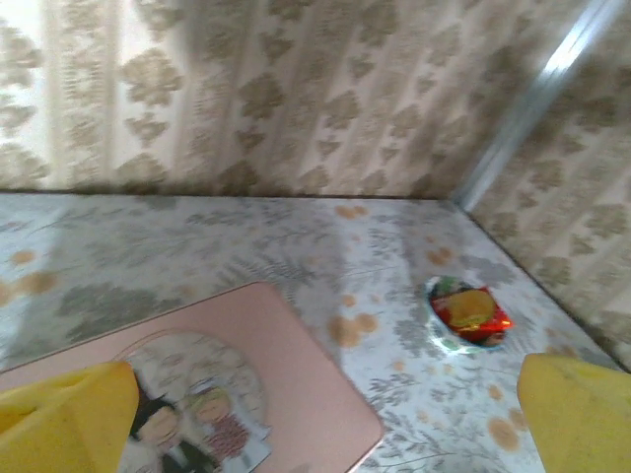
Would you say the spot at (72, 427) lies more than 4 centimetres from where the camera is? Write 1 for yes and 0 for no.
1
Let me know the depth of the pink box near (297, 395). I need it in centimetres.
29.6 centimetres
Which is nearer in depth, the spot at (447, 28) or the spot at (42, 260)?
the spot at (42, 260)
